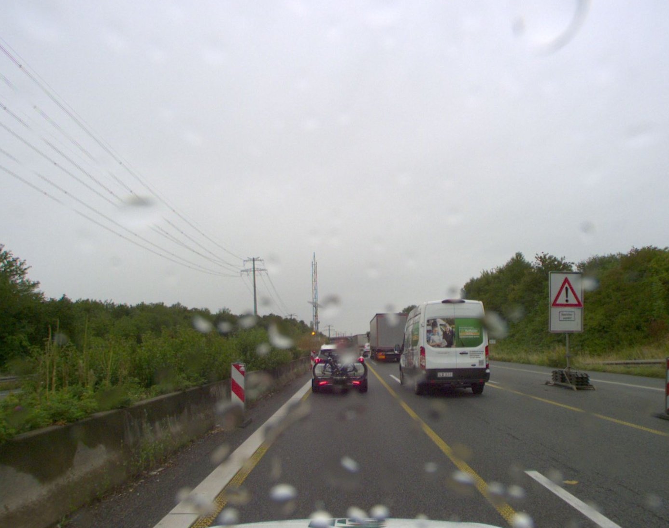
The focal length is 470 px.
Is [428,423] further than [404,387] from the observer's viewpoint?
No

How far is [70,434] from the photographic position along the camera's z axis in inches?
172

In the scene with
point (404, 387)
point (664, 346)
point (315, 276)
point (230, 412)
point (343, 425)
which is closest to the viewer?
point (343, 425)

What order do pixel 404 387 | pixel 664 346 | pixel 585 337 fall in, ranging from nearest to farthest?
1. pixel 404 387
2. pixel 664 346
3. pixel 585 337

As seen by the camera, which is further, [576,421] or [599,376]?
[599,376]

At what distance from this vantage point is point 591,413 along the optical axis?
933cm

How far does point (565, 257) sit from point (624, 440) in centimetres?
4604

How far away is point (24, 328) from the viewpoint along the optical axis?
3441 cm

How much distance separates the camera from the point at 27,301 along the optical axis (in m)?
32.5

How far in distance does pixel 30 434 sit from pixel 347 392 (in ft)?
37.5

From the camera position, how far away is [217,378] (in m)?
9.60

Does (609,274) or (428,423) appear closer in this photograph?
(428,423)

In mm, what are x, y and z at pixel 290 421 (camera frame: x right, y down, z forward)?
(-901, 3176, 9194)

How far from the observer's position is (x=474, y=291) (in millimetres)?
79119

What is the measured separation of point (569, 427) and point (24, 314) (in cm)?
3876

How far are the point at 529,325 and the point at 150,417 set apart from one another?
45765mm

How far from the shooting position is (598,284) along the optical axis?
33.9m

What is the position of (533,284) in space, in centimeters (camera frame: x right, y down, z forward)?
(2031, 227, 4761)

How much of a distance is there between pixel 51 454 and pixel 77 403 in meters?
0.76

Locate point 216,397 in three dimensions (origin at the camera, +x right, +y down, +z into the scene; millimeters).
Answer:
(-2363, 2670, 9138)

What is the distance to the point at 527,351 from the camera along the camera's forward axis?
3678cm

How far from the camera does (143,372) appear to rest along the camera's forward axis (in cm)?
801

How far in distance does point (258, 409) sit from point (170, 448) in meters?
5.01
